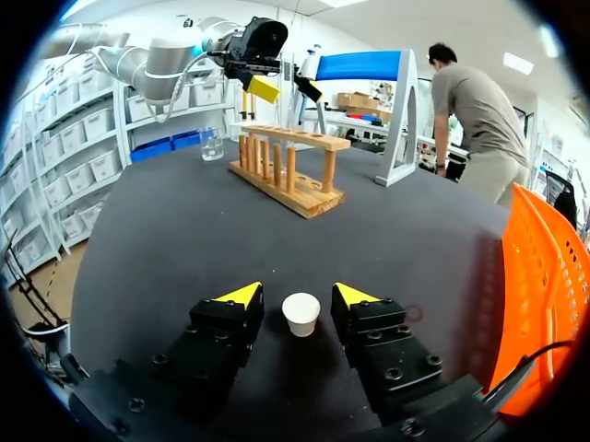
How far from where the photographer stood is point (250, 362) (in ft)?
0.288

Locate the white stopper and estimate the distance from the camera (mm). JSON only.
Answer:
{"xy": [301, 314], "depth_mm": 95}

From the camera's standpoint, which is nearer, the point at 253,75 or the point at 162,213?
the point at 253,75

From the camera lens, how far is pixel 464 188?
33.9 cm

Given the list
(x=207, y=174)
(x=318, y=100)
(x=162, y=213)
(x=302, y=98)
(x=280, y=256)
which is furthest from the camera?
(x=302, y=98)

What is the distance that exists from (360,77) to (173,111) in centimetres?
167.7

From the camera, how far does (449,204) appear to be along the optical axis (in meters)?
0.260

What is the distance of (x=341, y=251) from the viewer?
6.91 inches

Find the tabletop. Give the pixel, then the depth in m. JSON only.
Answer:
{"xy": [183, 230], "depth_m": 0.198}

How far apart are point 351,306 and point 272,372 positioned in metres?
0.062

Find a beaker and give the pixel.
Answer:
(211,142)

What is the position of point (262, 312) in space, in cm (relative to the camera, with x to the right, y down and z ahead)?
(-2.4, 6.4, 11.5)

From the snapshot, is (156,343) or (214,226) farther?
(214,226)

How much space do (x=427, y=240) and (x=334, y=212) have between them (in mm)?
119

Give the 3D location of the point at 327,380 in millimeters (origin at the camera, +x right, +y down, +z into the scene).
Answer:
(16, 93, 79)

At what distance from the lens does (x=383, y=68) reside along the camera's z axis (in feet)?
0.873

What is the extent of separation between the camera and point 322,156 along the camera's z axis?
1.532ft

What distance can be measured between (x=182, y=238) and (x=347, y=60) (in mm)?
459

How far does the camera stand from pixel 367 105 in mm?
3151

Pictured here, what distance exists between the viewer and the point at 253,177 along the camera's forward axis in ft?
0.989
